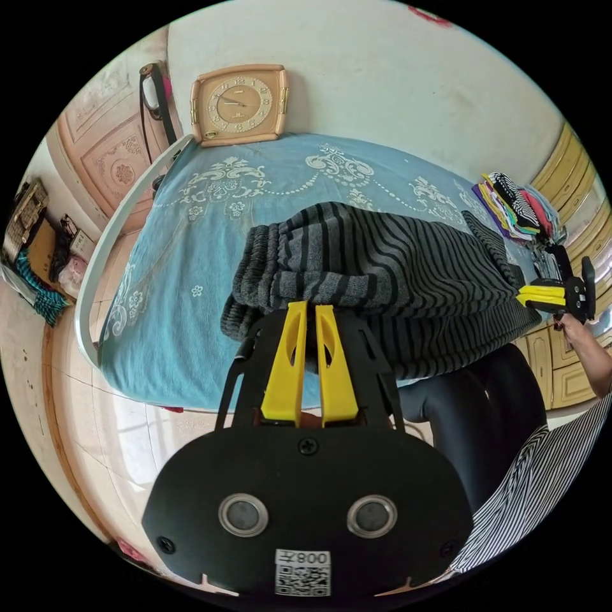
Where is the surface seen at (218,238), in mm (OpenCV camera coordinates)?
(-219, -181, 392)

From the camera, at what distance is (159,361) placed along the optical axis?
278mm

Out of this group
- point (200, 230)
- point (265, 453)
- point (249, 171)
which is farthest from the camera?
point (249, 171)

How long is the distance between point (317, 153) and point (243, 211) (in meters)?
0.48

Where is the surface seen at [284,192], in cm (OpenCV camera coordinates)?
(-6.9, -35.8, 47.4)

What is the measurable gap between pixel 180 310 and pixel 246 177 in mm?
491

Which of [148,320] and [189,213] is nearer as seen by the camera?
[148,320]

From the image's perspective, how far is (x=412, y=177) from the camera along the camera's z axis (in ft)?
2.04

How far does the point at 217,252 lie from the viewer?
0.38 meters

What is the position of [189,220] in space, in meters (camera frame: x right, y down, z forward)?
(-0.334, -0.255, 0.402)

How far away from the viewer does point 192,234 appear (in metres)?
0.39

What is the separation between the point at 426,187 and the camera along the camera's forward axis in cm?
61.0

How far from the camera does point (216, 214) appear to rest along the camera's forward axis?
1.379ft

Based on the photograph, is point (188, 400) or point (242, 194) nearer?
point (188, 400)

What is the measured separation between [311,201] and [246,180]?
0.25 meters

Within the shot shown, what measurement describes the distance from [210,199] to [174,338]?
1.382 ft

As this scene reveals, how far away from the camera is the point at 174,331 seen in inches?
11.81

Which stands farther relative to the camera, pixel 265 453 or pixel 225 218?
pixel 225 218

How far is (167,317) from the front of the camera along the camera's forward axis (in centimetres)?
30.7

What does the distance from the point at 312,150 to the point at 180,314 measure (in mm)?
808

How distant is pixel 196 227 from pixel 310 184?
1.235ft

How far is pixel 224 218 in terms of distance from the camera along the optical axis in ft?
1.37

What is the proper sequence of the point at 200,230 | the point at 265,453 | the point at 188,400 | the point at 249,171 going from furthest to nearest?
the point at 249,171
the point at 200,230
the point at 188,400
the point at 265,453
